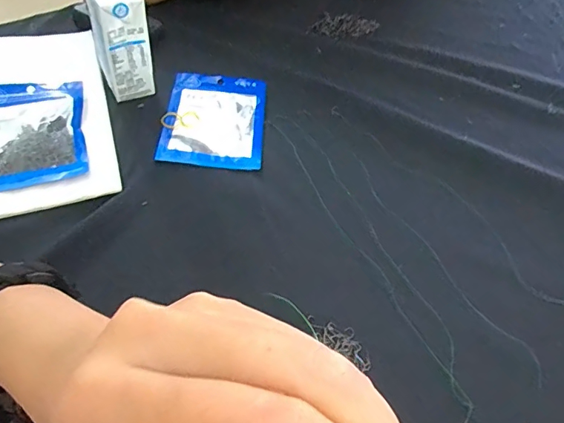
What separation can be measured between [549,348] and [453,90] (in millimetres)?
285

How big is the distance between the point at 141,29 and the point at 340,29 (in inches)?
10.52

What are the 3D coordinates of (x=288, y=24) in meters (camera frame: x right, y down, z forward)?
(0.006, -0.228, 0.557)

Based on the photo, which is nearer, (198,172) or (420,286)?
(420,286)

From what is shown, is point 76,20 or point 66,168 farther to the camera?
point 76,20

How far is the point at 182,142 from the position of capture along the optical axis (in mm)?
438

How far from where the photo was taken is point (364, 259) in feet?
1.243

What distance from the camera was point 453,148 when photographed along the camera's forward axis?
1.530ft

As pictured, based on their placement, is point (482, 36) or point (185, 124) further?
point (482, 36)

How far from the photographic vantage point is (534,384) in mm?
343

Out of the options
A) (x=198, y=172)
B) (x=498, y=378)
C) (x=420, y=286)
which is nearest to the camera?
(x=498, y=378)

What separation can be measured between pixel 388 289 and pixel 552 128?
28.4cm

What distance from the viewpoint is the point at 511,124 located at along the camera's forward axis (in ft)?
1.637

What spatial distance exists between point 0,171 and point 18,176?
0.018m

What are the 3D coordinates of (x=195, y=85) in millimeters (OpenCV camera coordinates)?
(-93, -134, 483)

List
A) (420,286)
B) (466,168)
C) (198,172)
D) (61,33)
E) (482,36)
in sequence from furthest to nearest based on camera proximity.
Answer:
1. (482,36)
2. (61,33)
3. (466,168)
4. (198,172)
5. (420,286)

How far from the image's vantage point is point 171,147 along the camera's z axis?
43.2 cm

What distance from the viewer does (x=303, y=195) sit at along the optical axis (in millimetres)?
409

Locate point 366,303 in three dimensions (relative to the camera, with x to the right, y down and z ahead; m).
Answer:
(0.062, 0.069, 0.356)

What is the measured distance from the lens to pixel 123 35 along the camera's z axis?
406mm

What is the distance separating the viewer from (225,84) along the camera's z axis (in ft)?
1.593

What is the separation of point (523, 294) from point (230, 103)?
12.32 inches

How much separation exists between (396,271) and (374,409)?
0.956 feet
